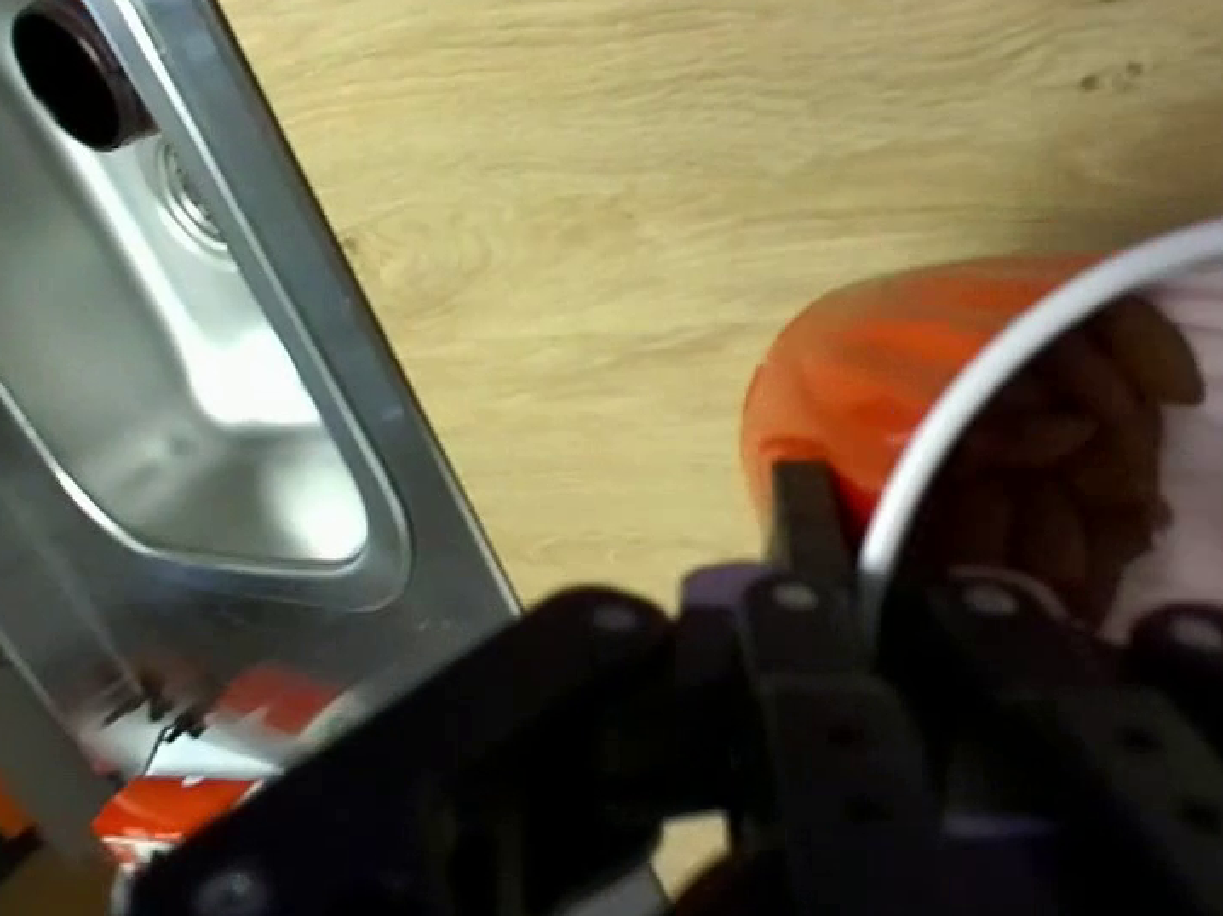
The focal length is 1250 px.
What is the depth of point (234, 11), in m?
0.509
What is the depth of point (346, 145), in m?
0.519
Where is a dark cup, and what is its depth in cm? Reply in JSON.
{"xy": [77, 75], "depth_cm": 72.8}
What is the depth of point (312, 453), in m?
0.824
